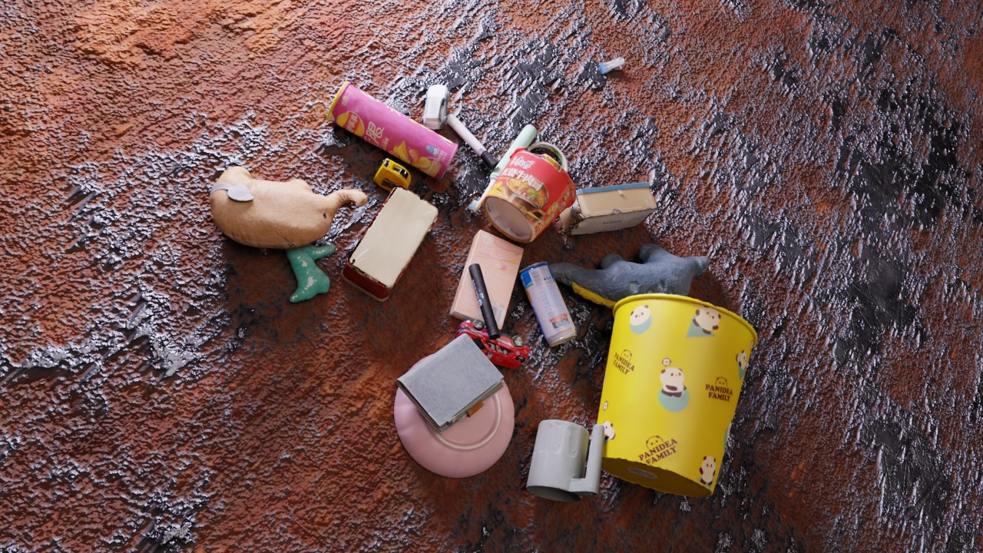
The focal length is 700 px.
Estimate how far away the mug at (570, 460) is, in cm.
105.0
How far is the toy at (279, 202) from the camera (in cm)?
104.6
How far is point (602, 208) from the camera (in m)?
1.241
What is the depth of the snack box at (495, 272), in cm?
115.9
